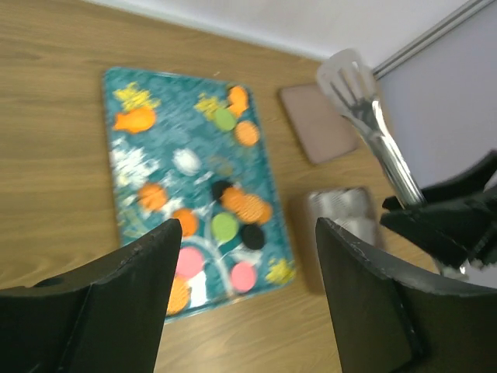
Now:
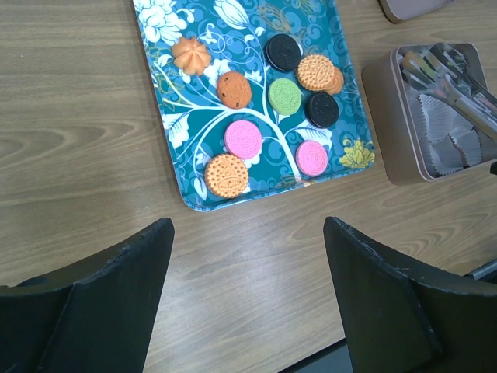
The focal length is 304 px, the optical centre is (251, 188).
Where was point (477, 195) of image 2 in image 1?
hidden
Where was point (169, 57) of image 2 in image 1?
[134, 198]
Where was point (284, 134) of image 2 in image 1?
[221, 257]
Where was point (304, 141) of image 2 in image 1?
[237, 262]
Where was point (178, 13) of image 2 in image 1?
[144, 164]
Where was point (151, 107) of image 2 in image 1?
[113, 239]
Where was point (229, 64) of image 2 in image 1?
[183, 201]
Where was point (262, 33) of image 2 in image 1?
[211, 175]
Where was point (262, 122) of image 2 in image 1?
[204, 248]
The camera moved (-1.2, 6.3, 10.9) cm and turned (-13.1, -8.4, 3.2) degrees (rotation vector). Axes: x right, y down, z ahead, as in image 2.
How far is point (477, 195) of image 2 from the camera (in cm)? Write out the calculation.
In image 1: hidden, so can't triangulate
Depth: about 51.4 cm
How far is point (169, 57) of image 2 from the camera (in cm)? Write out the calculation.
In image 1: (134, 198)
Lens distortion: small
Without the rotation = (134, 198) rotated by (13.1, 8.4, -3.2) degrees = (180, 134)
Disparity in y = 134 - 57 = 77 px
Pixels from centre = 134 - 188 = -54 px
Depth = (focal length * move down - pixels from centre * move ahead) / disparity = (304 * 6.3 - (-54) * 10.9) / 77 = (1915.2 - (-588.6)) / 77 = 2503.8 / 77 = 32.5 cm
